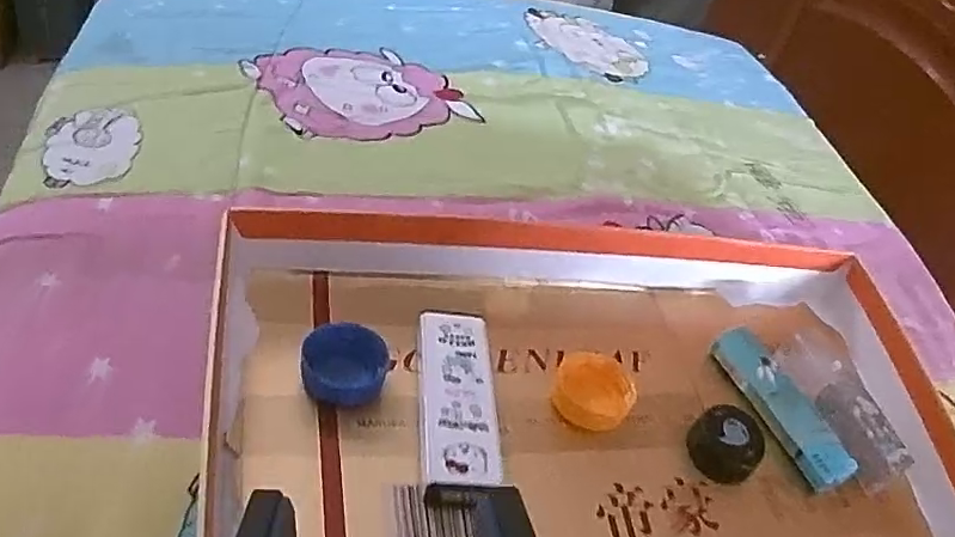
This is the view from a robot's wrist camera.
Input: A person facing the same way as the camera: which side of the blue cap near (341,361) is the orange cap near (593,394) on for them, right or left?
Output: right
Input: If you tore the picture into two strips with a vertical tear separating the orange cap near (593,394) from the blue cap near (341,361), which strip would the blue cap near (341,361) be on, the right or left strip?
Output: left
